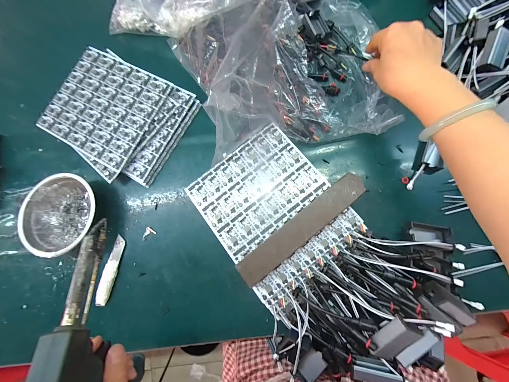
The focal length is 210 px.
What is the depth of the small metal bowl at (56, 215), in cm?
34.8
